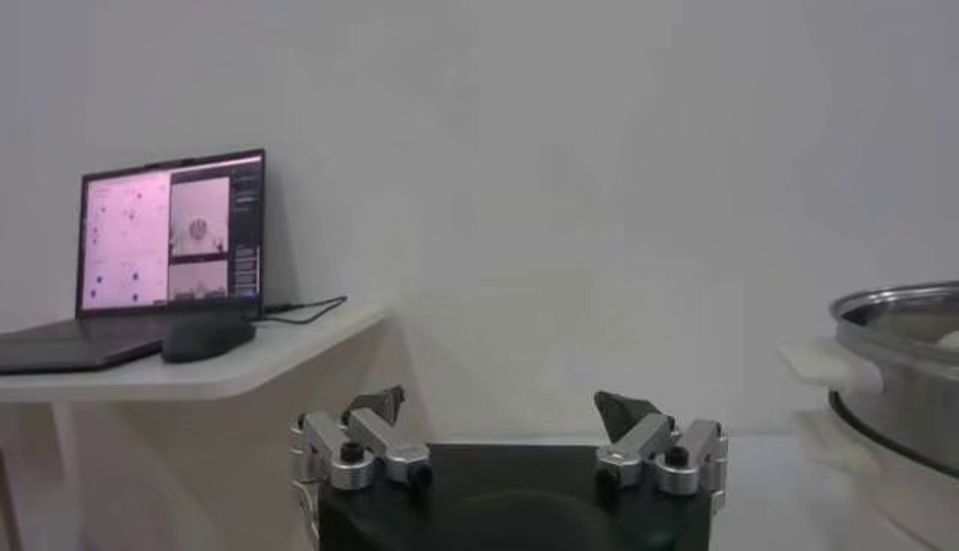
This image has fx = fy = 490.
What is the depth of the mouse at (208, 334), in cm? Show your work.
Actual size ≈ 9.6 cm
Opposite edges: (163, 344), (254, 326)
Apparent size = √((254 - 163)² + (344 - 326)²) = 93 px
Distance = focal length × actual size / apparent size = 490 × 9.6 / 93 = 50.6 cm
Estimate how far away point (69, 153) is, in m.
0.869
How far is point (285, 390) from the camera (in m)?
0.800
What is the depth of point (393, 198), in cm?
73.3
